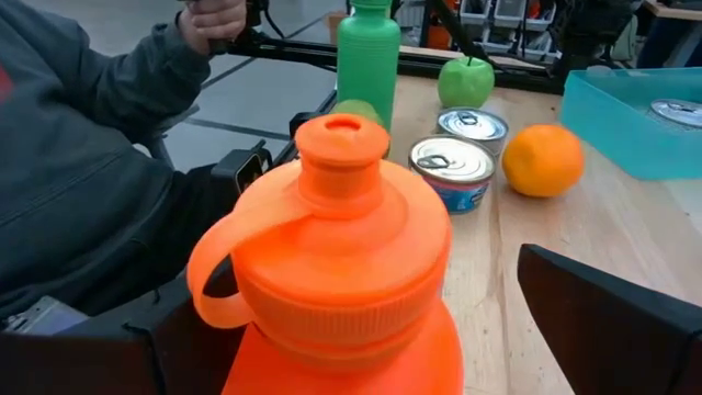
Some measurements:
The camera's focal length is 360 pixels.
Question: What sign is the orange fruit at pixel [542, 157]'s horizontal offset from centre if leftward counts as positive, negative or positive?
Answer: Negative.

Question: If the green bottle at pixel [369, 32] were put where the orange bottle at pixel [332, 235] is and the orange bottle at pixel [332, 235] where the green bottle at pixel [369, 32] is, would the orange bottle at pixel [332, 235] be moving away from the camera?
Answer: Yes.

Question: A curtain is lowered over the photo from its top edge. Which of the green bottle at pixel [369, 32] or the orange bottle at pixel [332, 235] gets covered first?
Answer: The green bottle.

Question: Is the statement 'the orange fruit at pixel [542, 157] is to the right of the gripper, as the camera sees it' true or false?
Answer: True.

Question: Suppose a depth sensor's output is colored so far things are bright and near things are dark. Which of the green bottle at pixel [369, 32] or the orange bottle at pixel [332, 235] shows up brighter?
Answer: The green bottle.

